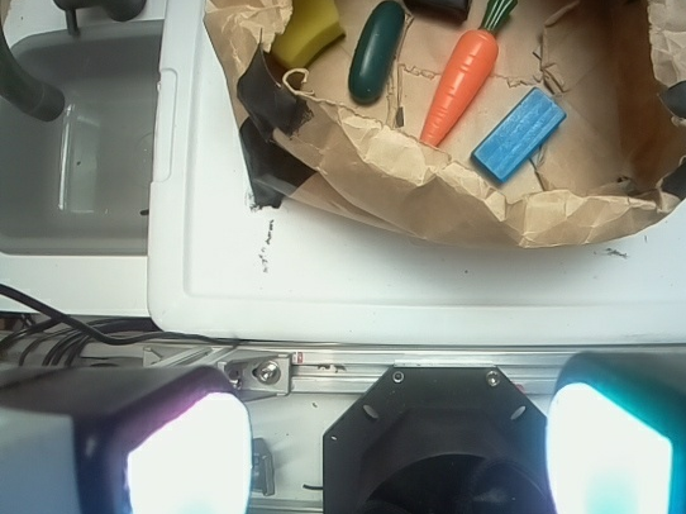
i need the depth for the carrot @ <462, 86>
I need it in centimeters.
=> About 27.0 cm.
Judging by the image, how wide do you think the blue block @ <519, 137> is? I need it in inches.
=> About 1.1 in.
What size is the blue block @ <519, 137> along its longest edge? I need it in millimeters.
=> About 62 mm.
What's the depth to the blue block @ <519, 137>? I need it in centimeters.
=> About 27.0 cm.
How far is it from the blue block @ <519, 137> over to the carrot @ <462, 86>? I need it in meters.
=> About 0.050 m.
